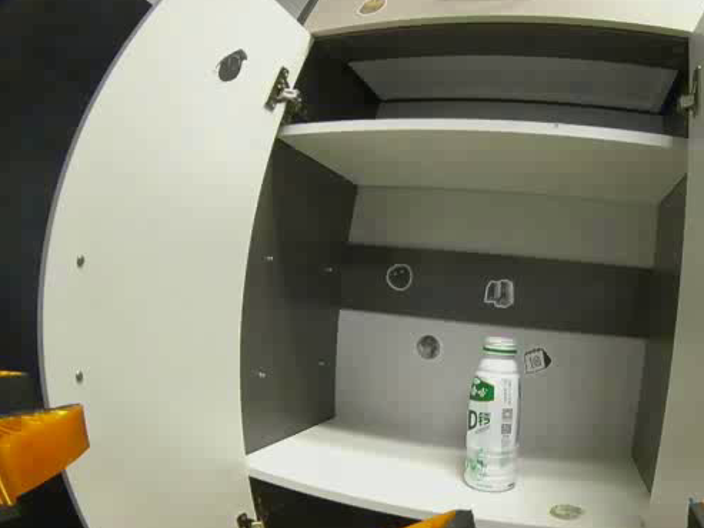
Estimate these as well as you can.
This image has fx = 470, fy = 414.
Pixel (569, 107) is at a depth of sixty-six centimetres.
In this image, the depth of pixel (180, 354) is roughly forty-five centimetres.
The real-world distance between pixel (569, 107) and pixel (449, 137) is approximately thirty-one centimetres.
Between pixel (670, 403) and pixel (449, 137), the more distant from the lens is pixel (449, 137).
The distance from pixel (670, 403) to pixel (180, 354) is forty-eight centimetres.
